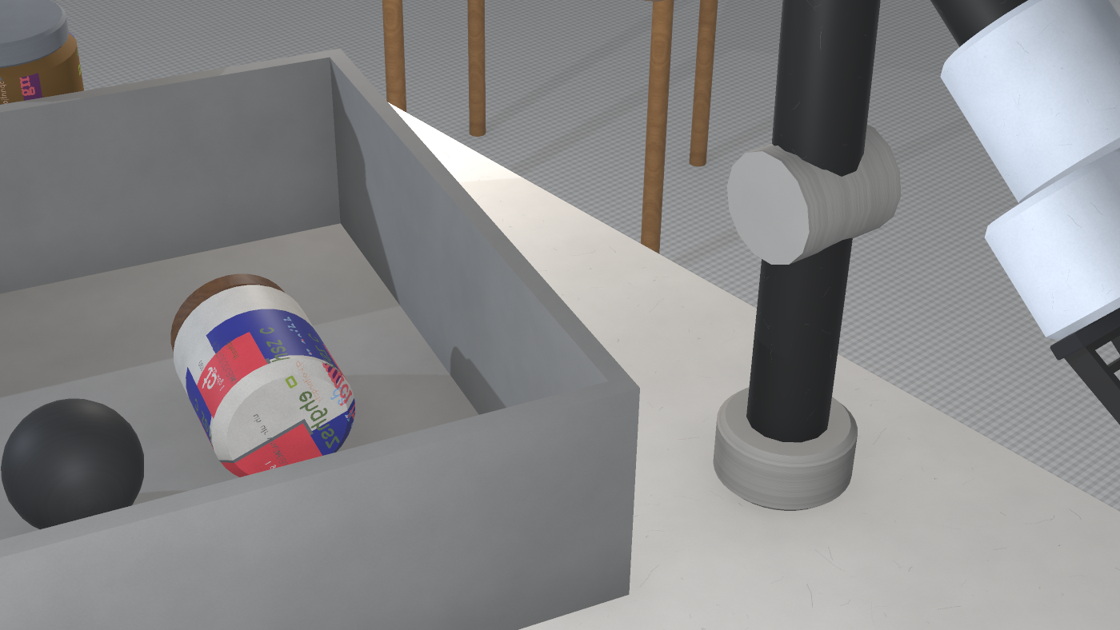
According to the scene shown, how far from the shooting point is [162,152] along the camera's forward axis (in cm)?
98.2

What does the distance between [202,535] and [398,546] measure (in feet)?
0.29

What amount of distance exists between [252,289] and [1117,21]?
45.5 cm

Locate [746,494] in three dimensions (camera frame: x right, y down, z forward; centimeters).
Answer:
(9.5, 9.1, 82.5)

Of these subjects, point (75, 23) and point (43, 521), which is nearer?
point (43, 521)

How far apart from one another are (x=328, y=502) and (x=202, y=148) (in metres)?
0.39

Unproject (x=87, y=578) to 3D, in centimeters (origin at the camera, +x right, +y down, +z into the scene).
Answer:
(-18.3, 10.2, 63.0)

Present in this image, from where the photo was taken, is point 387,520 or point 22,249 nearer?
point 387,520

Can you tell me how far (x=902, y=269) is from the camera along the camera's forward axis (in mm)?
2405

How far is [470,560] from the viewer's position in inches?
28.13

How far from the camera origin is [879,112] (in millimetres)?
2857

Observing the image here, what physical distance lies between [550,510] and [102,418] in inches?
8.80

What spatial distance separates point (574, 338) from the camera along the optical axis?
73.9 cm

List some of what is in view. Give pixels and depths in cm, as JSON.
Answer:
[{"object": "jar", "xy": [259, 376], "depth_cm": 79.2}]

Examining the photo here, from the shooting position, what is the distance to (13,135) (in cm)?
93.6

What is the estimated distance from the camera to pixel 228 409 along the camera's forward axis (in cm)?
79.2

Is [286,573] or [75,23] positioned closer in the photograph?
[286,573]

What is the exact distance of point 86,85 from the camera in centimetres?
289.7
